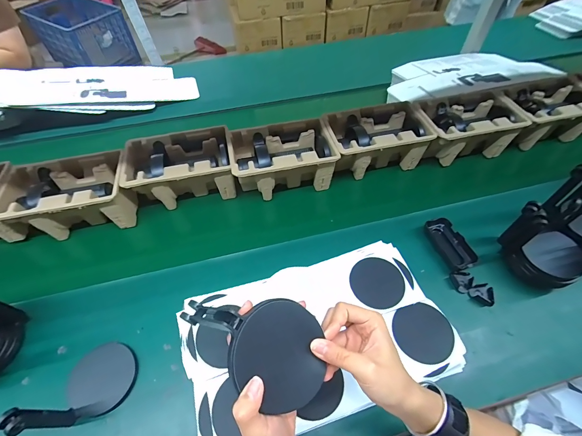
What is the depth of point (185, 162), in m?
0.598
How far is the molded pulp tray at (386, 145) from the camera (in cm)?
68.0
